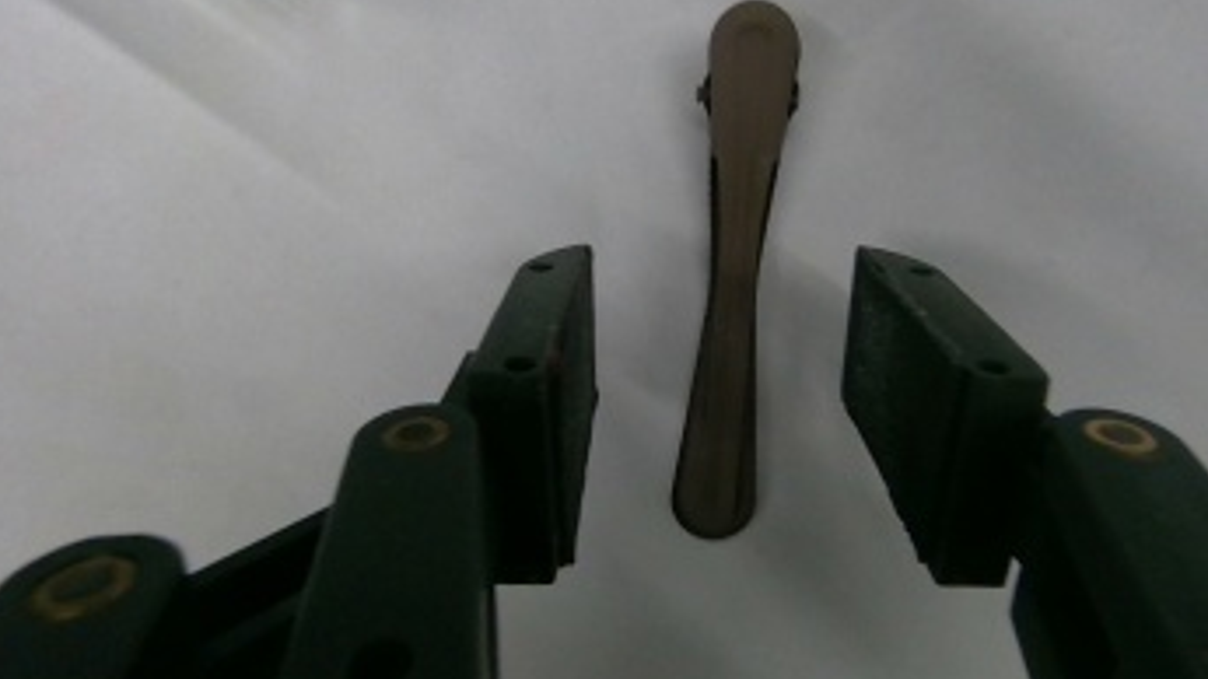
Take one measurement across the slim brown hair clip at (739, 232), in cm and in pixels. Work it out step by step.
True size: about 8.2 cm
Endpoints: (717, 538), (756, 0)
Apparent size = sqrt((756 - 717)^2 + (538 - 0)^2) = 539 px
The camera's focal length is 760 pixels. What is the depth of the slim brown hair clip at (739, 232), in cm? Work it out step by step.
Depth = focal length * true size / apparent size = 760 * 8.2 / 539 = 11.6 cm
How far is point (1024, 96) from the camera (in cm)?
11.2
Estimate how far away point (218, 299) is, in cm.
12.4
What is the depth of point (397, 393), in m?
0.124
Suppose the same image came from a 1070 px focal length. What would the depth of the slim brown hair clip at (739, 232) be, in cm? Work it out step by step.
Depth = focal length * true size / apparent size = 1070 * 8.2 / 539 = 16.3 cm
